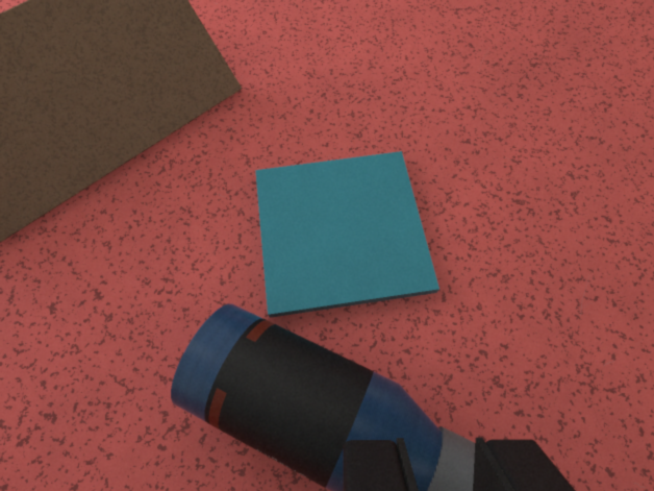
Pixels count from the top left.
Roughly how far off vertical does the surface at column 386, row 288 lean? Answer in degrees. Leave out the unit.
90
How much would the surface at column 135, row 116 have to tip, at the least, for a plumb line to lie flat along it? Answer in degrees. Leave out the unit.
44
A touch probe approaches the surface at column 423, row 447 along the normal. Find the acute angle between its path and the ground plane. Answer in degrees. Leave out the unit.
62
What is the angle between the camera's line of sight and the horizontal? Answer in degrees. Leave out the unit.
65
